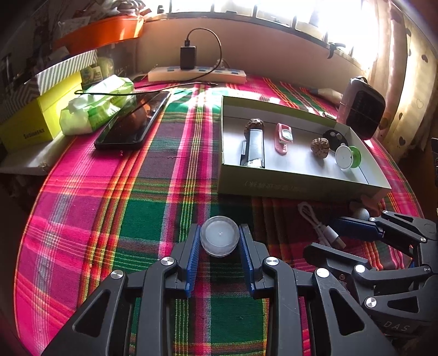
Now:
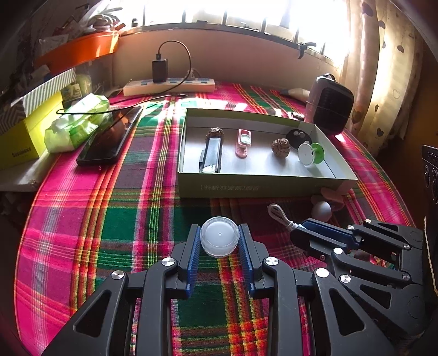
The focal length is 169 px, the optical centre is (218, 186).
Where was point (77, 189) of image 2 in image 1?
[93, 176]
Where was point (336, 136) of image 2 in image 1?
[365, 141]
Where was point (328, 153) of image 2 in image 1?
[363, 158]
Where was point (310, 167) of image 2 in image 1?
[346, 171]
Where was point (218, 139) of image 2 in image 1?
[260, 131]
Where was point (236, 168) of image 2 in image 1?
[277, 164]
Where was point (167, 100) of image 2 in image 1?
[196, 88]
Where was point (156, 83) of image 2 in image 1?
[184, 70]
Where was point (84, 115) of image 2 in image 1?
[105, 95]
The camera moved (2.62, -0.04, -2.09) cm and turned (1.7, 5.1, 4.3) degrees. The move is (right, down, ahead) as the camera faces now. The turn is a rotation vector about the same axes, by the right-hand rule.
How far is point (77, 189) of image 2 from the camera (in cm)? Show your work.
Same point in image 1: (93, 176)
Lens distortion: too large to triangulate
Depth by eye ~ 15.8 cm
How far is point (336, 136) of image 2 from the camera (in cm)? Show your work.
Same point in image 1: (365, 141)
Lens distortion: too large to triangulate
Depth by eye ~ 35.4 cm
